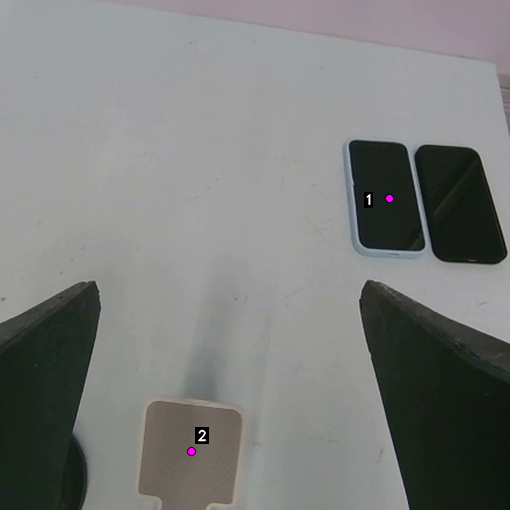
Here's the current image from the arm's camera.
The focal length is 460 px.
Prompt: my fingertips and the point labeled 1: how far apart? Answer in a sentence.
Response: I estimate 38.5 centimetres.

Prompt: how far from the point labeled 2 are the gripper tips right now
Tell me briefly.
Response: 16.9 centimetres from the fingertips.

